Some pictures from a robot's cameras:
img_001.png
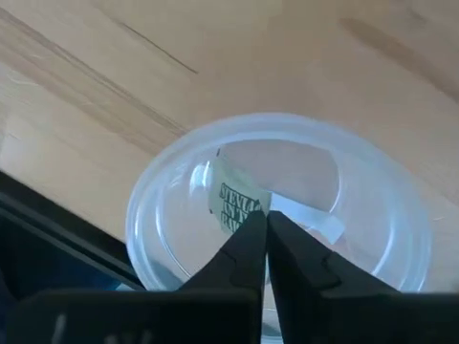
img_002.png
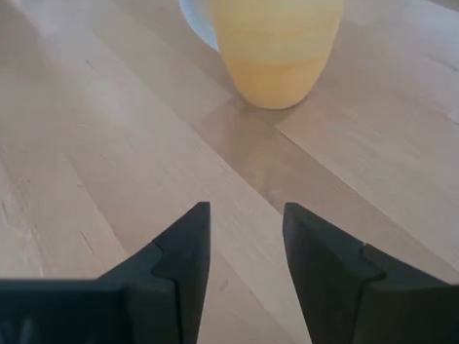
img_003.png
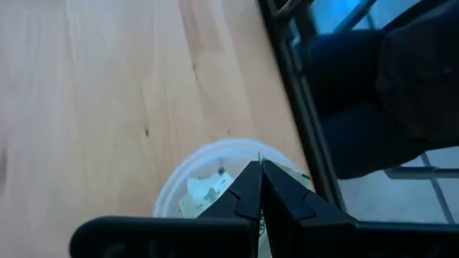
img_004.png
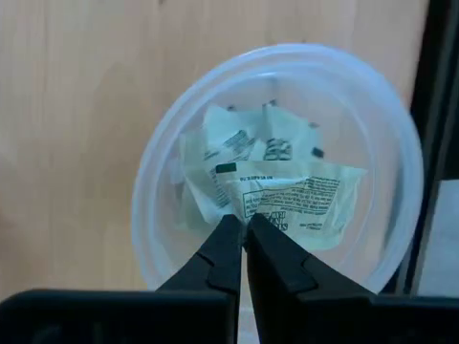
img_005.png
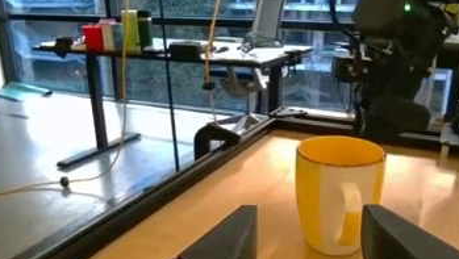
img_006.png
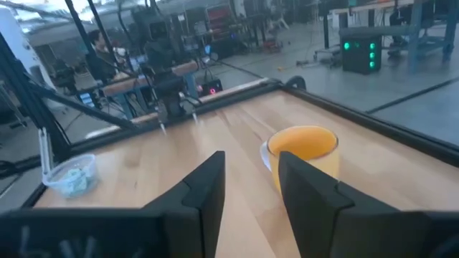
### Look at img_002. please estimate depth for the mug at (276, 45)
approx. 19.1 centimetres

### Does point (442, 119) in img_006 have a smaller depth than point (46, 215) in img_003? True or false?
false

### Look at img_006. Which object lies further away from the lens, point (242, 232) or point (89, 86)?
point (89, 86)

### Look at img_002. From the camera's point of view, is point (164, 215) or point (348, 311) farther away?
point (164, 215)

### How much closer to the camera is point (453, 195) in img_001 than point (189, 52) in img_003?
7.5 centimetres

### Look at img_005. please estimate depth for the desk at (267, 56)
approx. 220.7 centimetres

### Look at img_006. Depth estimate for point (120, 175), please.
approx. 53.1 centimetres

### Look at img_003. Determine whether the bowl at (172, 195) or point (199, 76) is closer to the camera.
the bowl at (172, 195)

